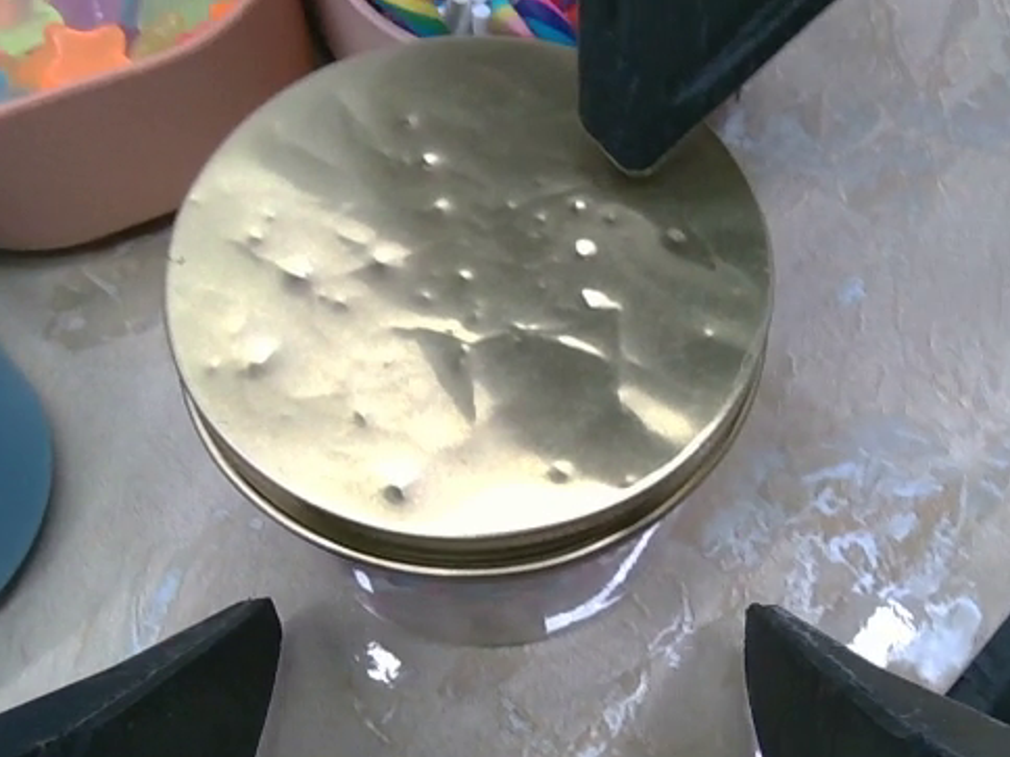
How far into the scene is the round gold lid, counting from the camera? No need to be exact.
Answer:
The distance from the camera to the round gold lid is 10 cm.
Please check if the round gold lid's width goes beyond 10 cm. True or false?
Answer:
false
